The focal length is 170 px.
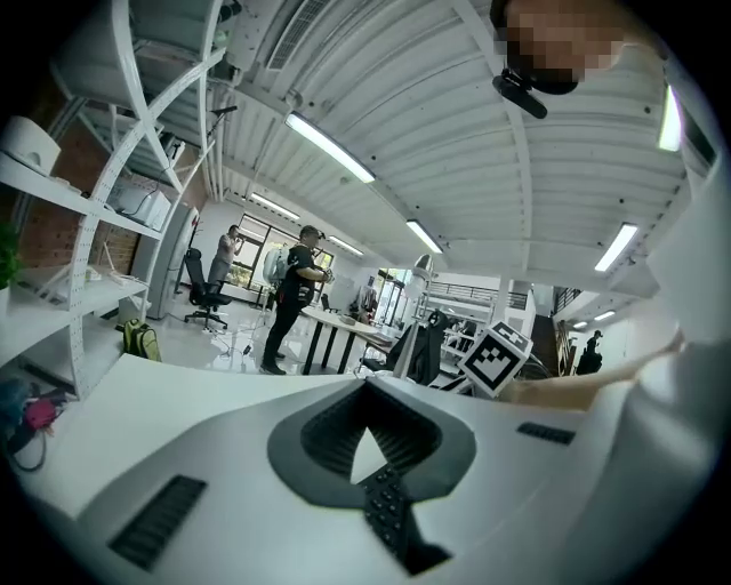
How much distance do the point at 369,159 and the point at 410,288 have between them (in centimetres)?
237.5

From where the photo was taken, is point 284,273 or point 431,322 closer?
point 431,322

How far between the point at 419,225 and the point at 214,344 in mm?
3428

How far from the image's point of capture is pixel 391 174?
2168 millimetres

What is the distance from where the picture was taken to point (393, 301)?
4.980 m

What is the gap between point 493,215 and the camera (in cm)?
217.3

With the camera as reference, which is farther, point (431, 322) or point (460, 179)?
point (460, 179)

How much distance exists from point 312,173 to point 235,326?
288.3 centimetres

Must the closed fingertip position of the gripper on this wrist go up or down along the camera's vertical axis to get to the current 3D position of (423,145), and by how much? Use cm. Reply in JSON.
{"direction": "up", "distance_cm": 172.9}

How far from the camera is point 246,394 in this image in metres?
0.272

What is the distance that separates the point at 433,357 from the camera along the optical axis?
49.47 inches

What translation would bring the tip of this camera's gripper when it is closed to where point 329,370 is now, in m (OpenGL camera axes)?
(-0.484, -0.983, -2.045)

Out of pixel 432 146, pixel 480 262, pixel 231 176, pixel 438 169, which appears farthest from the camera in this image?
pixel 480 262

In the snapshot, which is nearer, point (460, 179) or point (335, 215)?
point (460, 179)

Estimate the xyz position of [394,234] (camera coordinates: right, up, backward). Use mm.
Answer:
(704, 1403, -3995)

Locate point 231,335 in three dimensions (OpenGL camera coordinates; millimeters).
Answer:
(-1956, -620, -2113)

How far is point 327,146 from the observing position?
1.507m

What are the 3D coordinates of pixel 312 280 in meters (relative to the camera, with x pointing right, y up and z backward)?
(-0.550, 0.130, -1.745)

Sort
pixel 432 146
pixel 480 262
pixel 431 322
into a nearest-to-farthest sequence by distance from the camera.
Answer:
pixel 431 322
pixel 432 146
pixel 480 262

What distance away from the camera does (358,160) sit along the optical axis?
168.6cm

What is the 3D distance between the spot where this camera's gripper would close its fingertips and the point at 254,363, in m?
2.211

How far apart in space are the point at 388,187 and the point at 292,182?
6.151ft

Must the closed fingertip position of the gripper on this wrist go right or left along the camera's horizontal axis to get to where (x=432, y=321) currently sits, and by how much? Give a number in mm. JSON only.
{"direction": "right", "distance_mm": 531}

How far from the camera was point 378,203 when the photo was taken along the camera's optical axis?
295.1cm

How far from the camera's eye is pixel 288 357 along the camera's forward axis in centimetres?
217.6

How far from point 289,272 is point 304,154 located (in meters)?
1.914

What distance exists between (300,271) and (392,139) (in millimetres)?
1819
